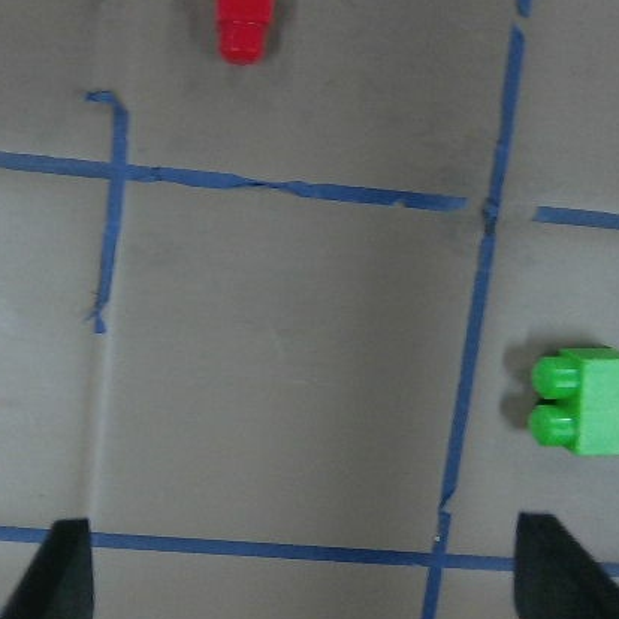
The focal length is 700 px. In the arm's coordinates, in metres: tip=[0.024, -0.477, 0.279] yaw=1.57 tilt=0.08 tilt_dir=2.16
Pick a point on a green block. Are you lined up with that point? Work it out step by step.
Green block: at (589, 386)
Where the gripper would land: (239, 341)
Error right in the image ≈ 0.214 m
Error up in the image ≈ -0.029 m
Image right, in the arm's axes = (cos(yaw), sin(yaw)) = (cos(1.57), sin(1.57)) = (0.001, 1.000)
Image up, in the arm's axes = (-sin(yaw), cos(yaw)) = (-1.000, 0.001)
Move = error right × image right + error up × image up = 0.214 × (0.001, 1.000) + (-0.029) × (-1.000, 0.001) = (0.029, 0.214) m
Target = tip + move = (0.024, -0.477) + (0.029, 0.214) = (0.053, -0.263) m
Length of the move = √(0.029² + 0.214²) = 0.216 m
Lined up (within 0.02 m)? 0.216 ≥ 0.02, so no
